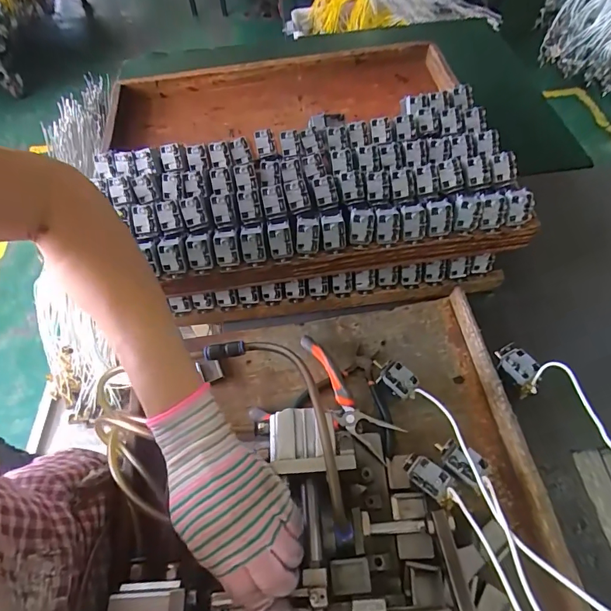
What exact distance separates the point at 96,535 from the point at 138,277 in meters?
0.24

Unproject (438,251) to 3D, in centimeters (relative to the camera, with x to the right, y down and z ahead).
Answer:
(14.6, -5.9, 46.0)

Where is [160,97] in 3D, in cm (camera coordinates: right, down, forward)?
(-24.4, -35.0, 70.6)

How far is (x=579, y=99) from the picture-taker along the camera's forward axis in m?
2.06

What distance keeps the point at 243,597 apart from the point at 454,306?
36.5 centimetres

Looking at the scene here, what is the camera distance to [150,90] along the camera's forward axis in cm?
68.7

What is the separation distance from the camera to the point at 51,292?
1.10 m

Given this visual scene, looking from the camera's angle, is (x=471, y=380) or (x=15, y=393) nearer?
(x=471, y=380)

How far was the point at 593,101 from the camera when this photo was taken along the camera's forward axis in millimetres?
1939

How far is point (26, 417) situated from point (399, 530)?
142.8 centimetres

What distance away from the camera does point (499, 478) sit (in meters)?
0.41

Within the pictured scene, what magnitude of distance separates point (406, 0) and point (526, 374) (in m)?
2.05

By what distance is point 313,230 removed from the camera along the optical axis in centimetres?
42.6

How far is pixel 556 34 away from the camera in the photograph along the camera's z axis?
2143 millimetres

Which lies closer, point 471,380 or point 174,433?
point 174,433

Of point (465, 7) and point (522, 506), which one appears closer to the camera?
point (522, 506)

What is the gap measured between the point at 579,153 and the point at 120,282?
2.497 ft

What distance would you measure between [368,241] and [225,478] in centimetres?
26.6

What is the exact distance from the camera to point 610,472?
43.1 centimetres

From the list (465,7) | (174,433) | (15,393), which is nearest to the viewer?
(174,433)

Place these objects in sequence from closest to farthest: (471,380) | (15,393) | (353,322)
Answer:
(471,380)
(353,322)
(15,393)

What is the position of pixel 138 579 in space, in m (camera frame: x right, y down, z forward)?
(-0.140, 0.229, 0.352)

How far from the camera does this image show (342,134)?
1.661ft
